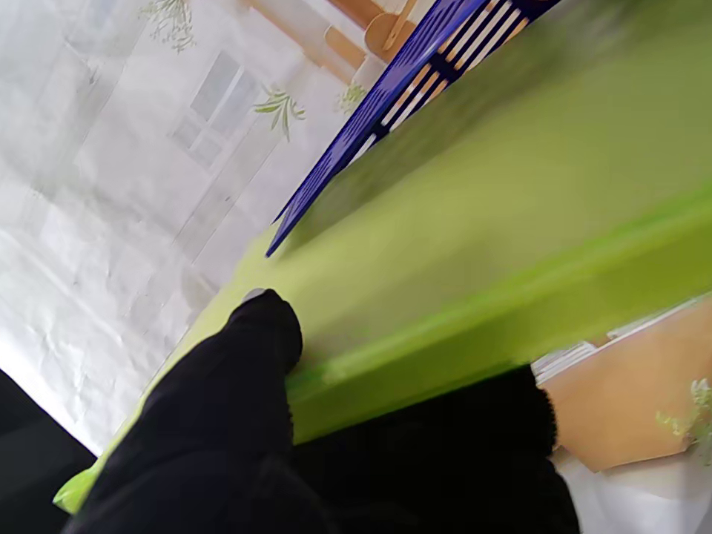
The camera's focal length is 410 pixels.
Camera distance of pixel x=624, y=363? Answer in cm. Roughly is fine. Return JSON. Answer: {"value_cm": 55}
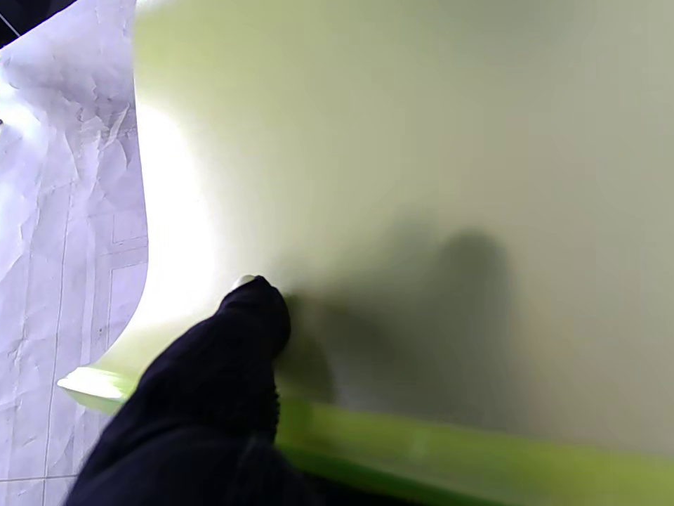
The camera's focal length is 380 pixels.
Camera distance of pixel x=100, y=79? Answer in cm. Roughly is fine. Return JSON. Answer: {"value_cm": 80}
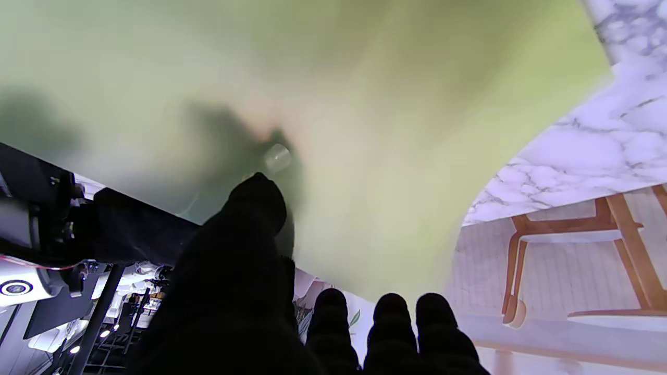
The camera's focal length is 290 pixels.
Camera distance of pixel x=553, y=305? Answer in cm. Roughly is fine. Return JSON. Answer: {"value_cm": 43}
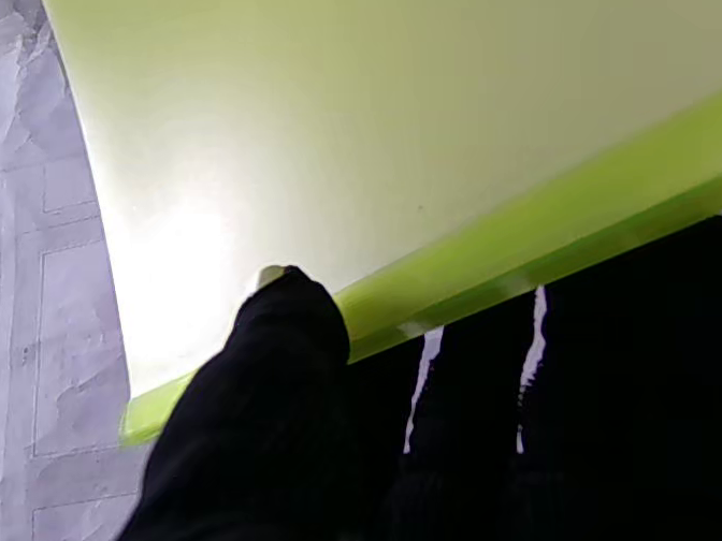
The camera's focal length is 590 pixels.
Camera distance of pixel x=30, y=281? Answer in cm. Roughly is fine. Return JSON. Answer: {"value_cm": 67}
